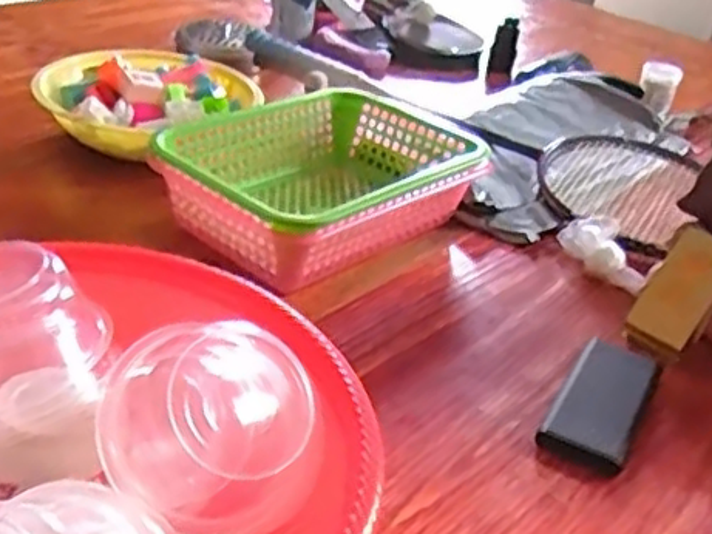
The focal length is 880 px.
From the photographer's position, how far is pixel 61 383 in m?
0.511

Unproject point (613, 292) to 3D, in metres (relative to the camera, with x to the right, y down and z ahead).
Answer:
(0.251, 0.025, 0.874)

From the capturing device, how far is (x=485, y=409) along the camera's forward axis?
0.690 m

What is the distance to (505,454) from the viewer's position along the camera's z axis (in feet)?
2.127

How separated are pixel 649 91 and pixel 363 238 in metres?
0.688

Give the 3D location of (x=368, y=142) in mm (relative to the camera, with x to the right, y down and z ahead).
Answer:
(14, -142, 1015)

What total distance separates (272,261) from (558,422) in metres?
0.272

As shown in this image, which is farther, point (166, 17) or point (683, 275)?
point (166, 17)

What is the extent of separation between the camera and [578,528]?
1.960 ft

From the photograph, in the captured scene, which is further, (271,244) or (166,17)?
(166,17)

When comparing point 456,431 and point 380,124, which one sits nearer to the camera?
point 456,431

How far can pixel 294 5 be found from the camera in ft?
4.473

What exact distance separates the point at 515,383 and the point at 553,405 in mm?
44

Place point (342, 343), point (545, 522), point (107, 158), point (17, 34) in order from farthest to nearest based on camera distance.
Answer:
point (17, 34), point (107, 158), point (342, 343), point (545, 522)

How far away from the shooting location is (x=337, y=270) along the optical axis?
0.823 metres

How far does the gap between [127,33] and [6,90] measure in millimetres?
300

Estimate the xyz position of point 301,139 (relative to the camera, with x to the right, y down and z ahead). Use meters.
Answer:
(-0.060, -0.141, 0.976)

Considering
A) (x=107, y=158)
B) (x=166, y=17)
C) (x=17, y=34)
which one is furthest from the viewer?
(x=166, y=17)

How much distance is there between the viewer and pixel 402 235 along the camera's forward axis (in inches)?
35.03

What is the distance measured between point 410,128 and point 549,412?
412 mm

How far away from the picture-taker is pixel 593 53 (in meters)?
1.721

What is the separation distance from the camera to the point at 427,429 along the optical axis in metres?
0.661

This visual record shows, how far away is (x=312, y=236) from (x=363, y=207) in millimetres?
61
